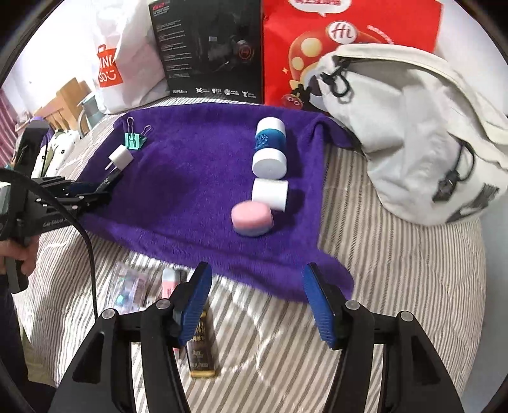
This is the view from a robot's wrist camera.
If the two objects were slid sideways until they lined up along the camera's line of sight, which would block the other from view, the black-gold packet located at x=202, y=353 or the blue-and-white tube?
Answer:
the black-gold packet
In the camera image, which way does the gripper travel when it goes straight from the white roll over to the pink packet located at x=170, y=280: left or right?
Answer:
left
To move the view from the pink packet located at x=170, y=280 over to the white roll, should the camera pan right or left?
Answer:
right
If the image centre were the origin and the x-axis pointed right, would the grey backpack located at x=412, y=133's x value be positive or negative?
Answer:
positive
Suppose the black-gold packet located at x=202, y=353 and the blue-and-white tube were aligned directly in front of the lens, one behind the other. Which would be hidden, the black-gold packet located at x=202, y=353 or the blue-and-white tube?
Answer:
the blue-and-white tube
